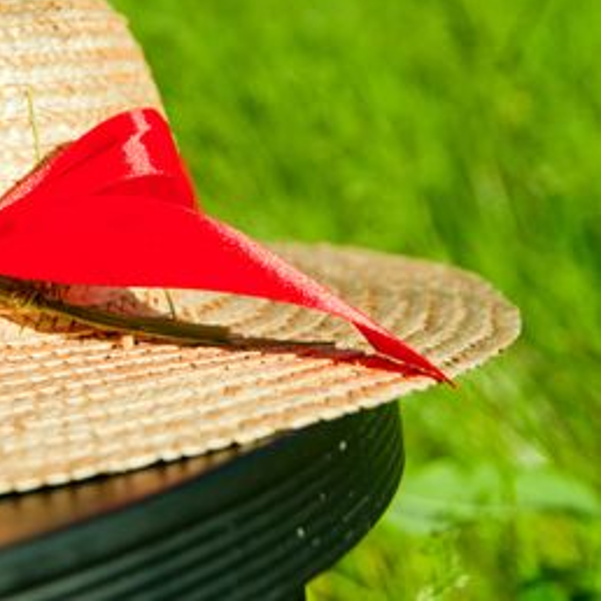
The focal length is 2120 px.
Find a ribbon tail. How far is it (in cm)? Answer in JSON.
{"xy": [168, 262], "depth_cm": 64.4}
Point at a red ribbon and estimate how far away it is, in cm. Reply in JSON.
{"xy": [22, 236], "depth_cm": 64.3}
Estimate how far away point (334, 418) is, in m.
0.598
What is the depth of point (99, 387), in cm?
61.4
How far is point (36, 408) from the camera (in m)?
0.603
